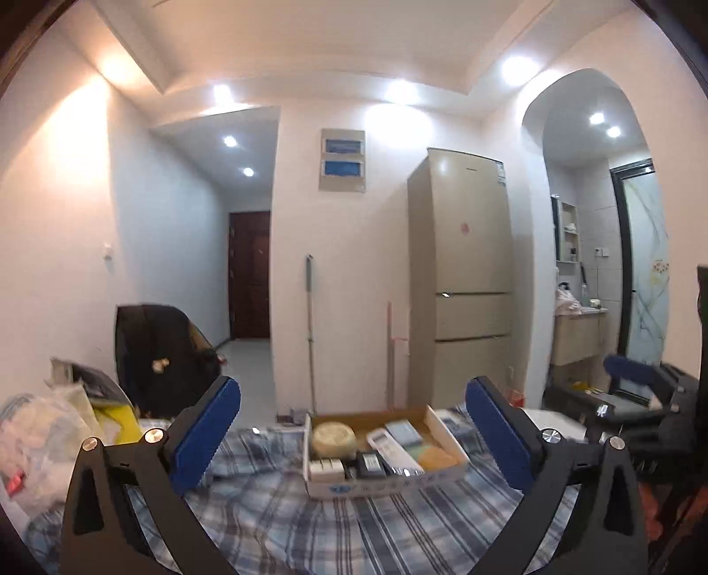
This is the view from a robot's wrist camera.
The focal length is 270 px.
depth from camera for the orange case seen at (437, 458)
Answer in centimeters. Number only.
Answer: 35.7
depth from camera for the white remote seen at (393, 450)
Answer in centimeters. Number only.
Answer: 39.3
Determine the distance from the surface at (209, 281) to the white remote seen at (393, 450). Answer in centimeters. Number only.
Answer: 381.2
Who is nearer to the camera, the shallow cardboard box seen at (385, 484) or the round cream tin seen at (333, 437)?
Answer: shallow cardboard box
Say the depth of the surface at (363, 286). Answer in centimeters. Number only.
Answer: 181.9
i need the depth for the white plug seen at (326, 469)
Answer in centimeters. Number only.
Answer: 31.4
